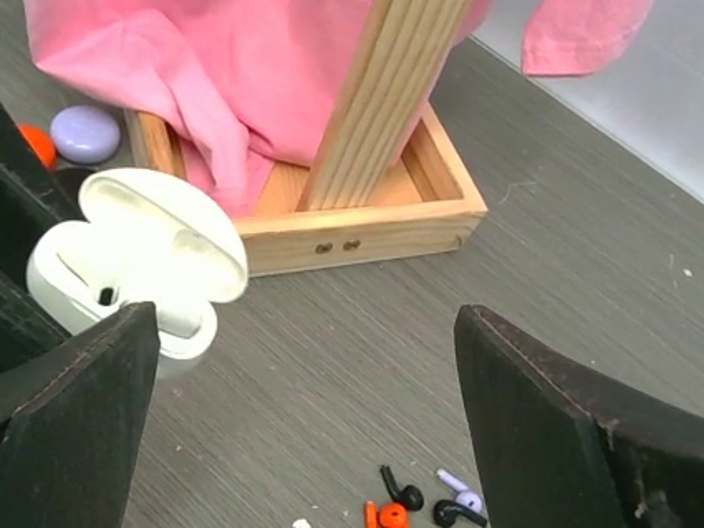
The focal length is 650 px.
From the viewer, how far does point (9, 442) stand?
3.07 inches

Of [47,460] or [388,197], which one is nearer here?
[47,460]

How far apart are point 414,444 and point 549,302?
0.18 meters

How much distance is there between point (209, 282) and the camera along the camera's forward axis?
0.537 ft

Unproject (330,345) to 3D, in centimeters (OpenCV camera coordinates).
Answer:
(-1.5, 5.4, 44.2)

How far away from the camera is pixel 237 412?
1.297 ft

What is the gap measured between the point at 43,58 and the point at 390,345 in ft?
1.01

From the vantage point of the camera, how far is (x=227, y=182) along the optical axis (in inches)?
17.16

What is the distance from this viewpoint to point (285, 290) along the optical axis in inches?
17.91

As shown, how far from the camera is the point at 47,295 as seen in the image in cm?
15.2

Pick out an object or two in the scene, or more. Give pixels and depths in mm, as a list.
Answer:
- small purple case [86,134]: 451 mm

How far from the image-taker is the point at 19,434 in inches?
3.19

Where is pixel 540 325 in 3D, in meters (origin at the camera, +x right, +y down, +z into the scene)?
(0.144, 0.046, 0.508)

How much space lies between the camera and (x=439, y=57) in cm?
35.1

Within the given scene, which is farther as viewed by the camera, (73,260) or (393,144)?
(393,144)

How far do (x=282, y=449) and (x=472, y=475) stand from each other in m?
0.12

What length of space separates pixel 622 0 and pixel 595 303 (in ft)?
0.78

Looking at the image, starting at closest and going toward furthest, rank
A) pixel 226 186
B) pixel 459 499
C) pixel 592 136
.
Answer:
pixel 459 499
pixel 226 186
pixel 592 136
